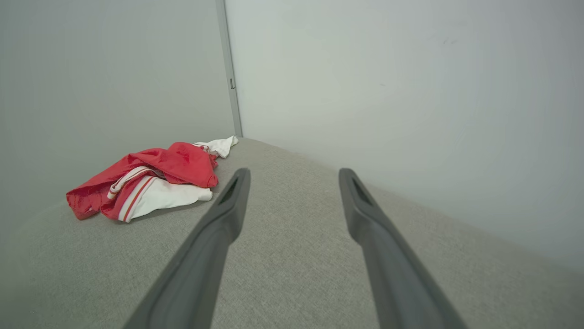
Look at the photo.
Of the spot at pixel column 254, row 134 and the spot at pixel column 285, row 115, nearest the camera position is the spot at pixel column 285, row 115.
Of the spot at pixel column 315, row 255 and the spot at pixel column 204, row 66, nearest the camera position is the spot at pixel column 315, row 255.
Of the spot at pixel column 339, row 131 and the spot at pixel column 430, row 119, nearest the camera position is the spot at pixel column 430, row 119.
